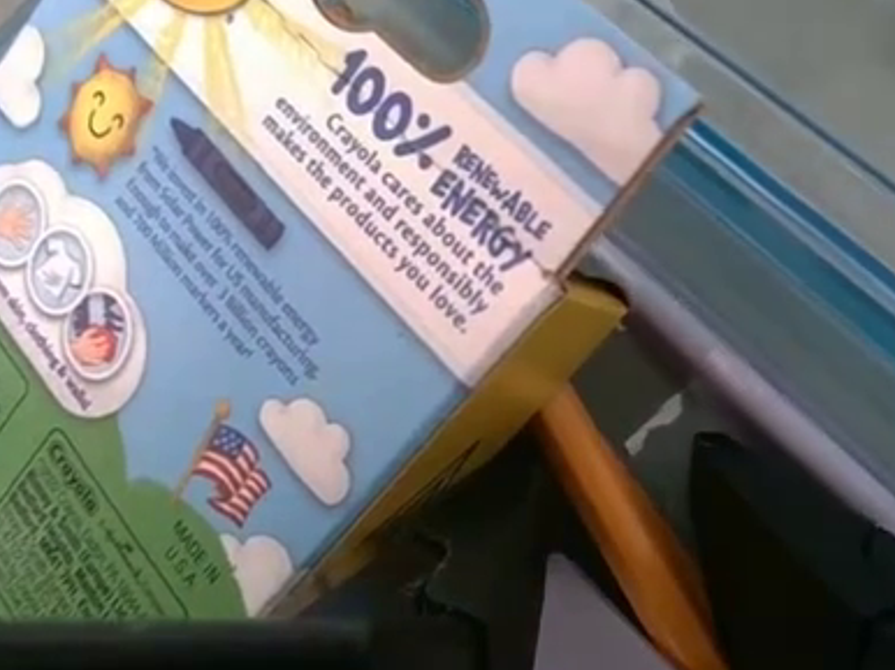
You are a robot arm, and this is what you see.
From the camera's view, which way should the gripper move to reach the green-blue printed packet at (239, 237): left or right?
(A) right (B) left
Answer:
B
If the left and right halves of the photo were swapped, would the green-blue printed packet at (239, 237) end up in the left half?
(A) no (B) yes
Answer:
A
